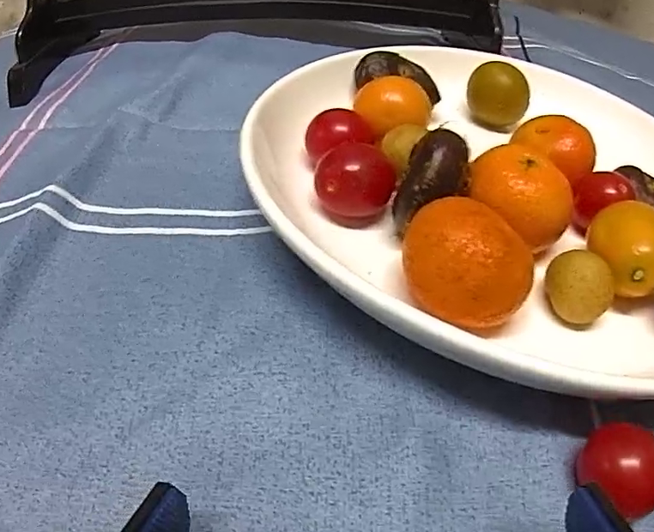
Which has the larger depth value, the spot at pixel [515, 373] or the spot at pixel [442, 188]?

The spot at pixel [442, 188]

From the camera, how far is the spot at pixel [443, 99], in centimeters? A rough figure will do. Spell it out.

Thirty centimetres

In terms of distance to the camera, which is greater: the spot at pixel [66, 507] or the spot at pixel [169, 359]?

The spot at pixel [169, 359]

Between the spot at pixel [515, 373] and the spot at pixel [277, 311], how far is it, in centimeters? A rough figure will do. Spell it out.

Nine centimetres

